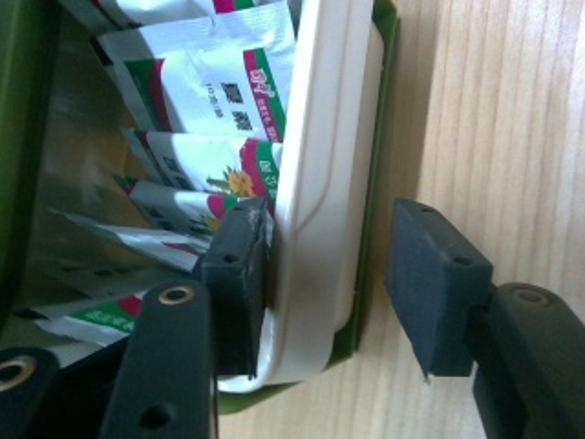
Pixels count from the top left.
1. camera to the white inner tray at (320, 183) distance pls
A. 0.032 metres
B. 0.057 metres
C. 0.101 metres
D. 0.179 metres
C
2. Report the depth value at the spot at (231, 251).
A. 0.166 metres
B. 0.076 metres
B
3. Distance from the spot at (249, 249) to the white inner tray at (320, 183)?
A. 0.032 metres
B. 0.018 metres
A
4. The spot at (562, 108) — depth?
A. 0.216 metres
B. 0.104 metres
B
